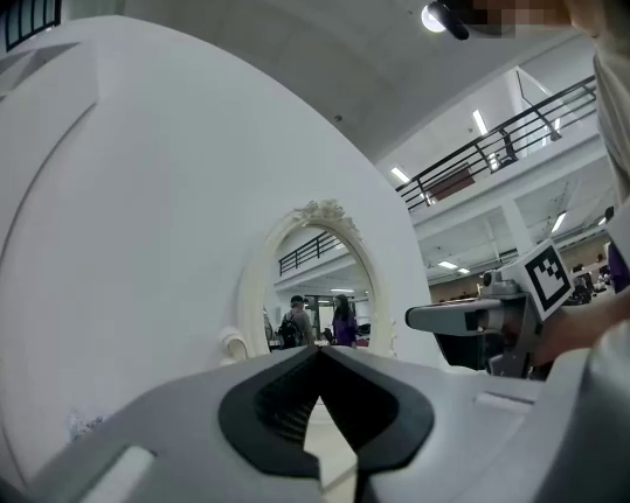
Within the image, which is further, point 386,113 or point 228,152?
point 386,113

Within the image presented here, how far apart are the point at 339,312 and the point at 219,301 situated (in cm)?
43.6

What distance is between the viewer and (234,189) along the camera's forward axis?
0.53 metres

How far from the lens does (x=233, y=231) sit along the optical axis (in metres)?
0.48

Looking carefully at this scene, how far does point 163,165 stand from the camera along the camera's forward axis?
41.8 cm

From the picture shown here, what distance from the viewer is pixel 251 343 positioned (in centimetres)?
37.8

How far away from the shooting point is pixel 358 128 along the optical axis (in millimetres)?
4034

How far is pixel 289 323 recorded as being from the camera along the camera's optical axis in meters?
0.50

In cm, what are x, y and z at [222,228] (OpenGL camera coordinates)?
(-26.0, 6.8, -46.7)

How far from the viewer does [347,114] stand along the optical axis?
379.0 centimetres

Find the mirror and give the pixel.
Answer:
(320, 280)

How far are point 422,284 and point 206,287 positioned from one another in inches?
50.44

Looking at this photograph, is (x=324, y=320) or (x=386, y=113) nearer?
(x=324, y=320)

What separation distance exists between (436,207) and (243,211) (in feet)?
11.91

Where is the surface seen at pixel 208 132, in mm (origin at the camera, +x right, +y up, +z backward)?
(-397, 451, -540)

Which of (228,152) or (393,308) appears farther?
(393,308)

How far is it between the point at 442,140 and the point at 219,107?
5058mm

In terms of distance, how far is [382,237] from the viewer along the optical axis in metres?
0.95
